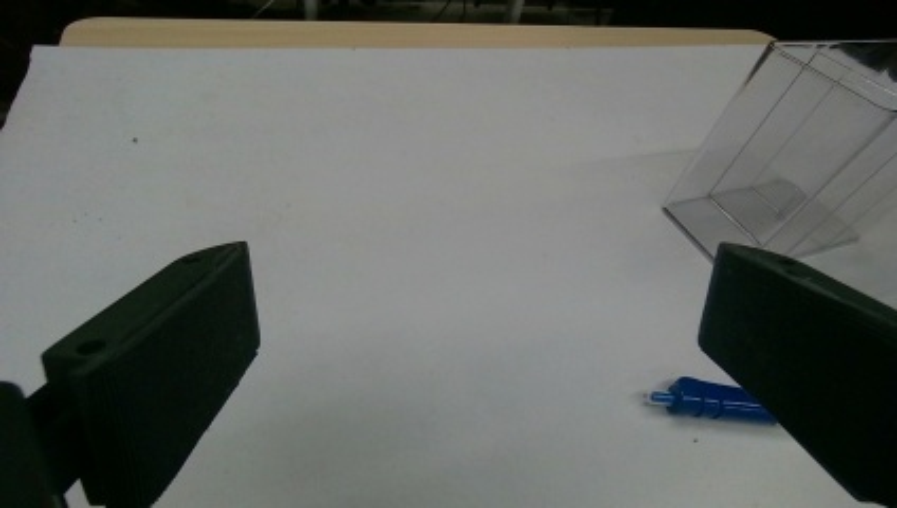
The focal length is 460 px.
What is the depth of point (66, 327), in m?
0.174
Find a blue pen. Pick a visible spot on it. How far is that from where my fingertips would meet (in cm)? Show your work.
Where the fingertips would meet: pixel (488, 284), depth ≈ 11.4 cm
Blue pen: pixel (699, 398), depth ≈ 18.7 cm
Forward = object depth − fingertip depth = 18.7 − 11.4 = 7.3 cm
Right of the fingertips ≈ 9.3 cm
Down from the fingertips ≈ 5.2 cm
Straight-line distance = √(forward² + right² + down²) = √(7.3² + 9.3² + 5.2²) = 12.9 cm
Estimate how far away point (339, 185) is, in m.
0.250
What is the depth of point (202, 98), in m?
0.283
